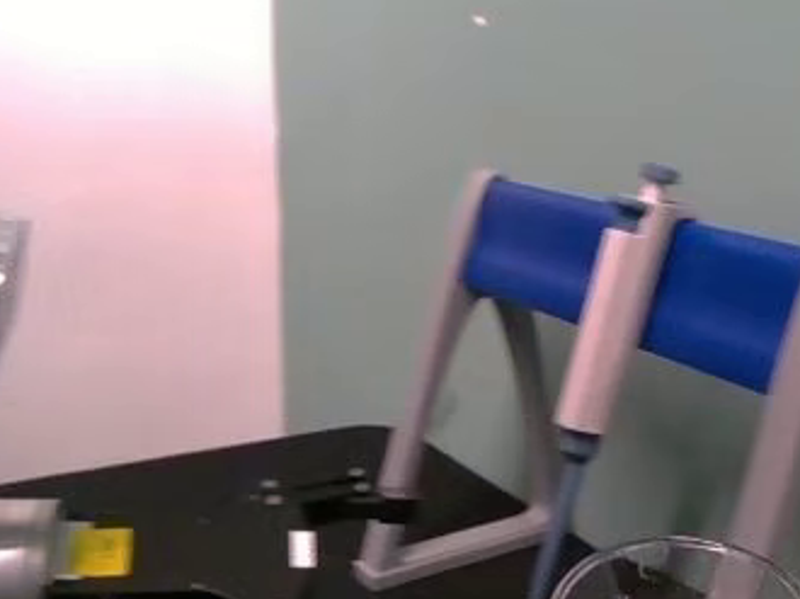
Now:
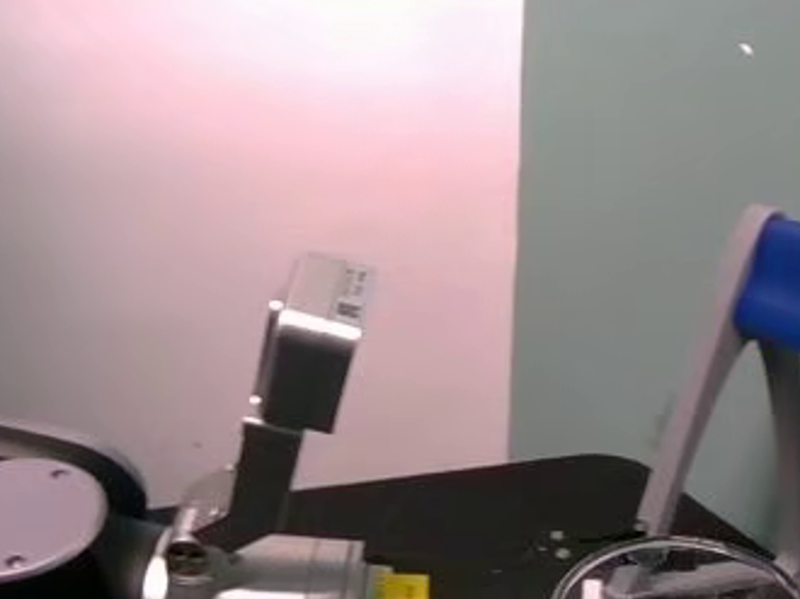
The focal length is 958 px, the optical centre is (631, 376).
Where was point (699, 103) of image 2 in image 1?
[441, 74]
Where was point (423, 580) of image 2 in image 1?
[124, 533]
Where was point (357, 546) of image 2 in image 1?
[50, 504]
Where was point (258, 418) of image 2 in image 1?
out of view
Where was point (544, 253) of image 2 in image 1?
[307, 229]
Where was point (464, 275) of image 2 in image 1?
[225, 253]
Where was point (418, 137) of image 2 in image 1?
[164, 111]
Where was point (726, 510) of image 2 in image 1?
[488, 469]
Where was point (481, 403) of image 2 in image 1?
[252, 385]
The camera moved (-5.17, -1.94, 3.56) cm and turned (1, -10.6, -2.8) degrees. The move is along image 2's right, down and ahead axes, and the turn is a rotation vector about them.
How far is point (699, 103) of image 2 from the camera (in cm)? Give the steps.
Match in image 1: (441, 74)
Lens distortion: small
With the camera's turn undone = (441, 74) rotated by (-1, 10.6, 2.8) degrees = (635, 93)
Shift in x = 635 − 699 = -64 px
Pixels from centre = 635 − 631 = 4 px
Depth = (focal length × move right − pixels from centre × move ahead) ÷ shift = (958 × (-5.17) − 4 × 3.56) ÷ (-64) = (-4952.86 − 14.24) ÷ (-64) = -4967.1 ÷ (-64) = 77.6 cm
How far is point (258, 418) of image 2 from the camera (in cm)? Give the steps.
Match in image 1: out of view, so can't triangulate
Depth by eye ≈ 28.5 cm
